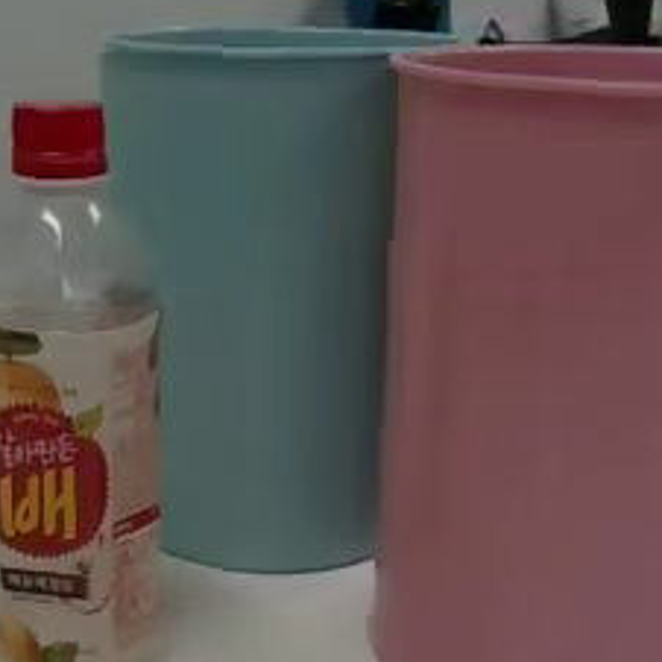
1. Choose which is longer in real life, the cap seen at (36, 139) or the bottle.
the bottle
2. Which direction, right or left, would a robot push the pink bin seen at (616, 373) to get it to the bottle?
left
3. Assuming the camera doesn't move, which way should the cap seen at (36, 139) be pushed sideways so it sits in the horizontal centre of the image?
right
